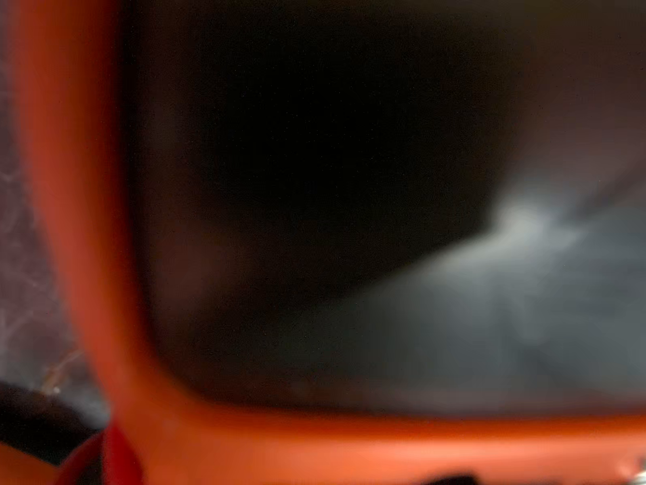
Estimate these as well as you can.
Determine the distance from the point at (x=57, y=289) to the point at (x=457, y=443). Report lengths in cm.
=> 11.7 cm
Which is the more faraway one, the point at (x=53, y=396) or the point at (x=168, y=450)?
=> The point at (x=53, y=396)
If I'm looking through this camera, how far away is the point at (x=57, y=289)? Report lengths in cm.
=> 7.4 cm
